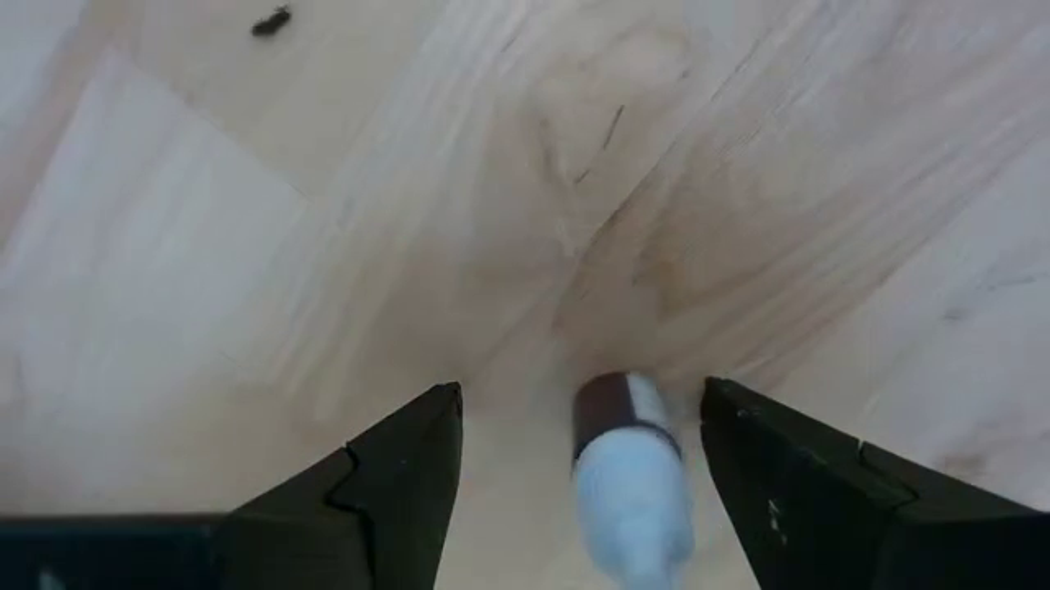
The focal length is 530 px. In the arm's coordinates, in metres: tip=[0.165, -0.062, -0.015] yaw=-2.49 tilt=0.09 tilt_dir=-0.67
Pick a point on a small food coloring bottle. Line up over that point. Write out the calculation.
Small food coloring bottle: at (629, 476)
Going straight down, the gripper lands at: (578, 393)
Offset right in the image ≈ 0.006 m
Offset up in the image ≈ 0.000 m
Image right, in the arm's axes = (cos(yaw), sin(yaw)) = (cos(-2.49), sin(-2.49)) = (-0.795, -0.606)
Image up, in the arm's axes = (-sin(yaw), cos(yaw)) = (0.606, -0.795)
Move = offset right × image right + offset up × image up = 0.006 × (-0.795, -0.606) + 0.000 × (0.606, -0.795) = (-0.005, -0.004) m
Goal = tip + move = (0.165, -0.062) + (-0.005, -0.004) = (0.160, -0.066) m
Length of the move = √((-0.005)² + (-0.004)²) = 0.006 m
Lined up to begin with (within 0.02 m)? 0.006 < 0.02, so yes
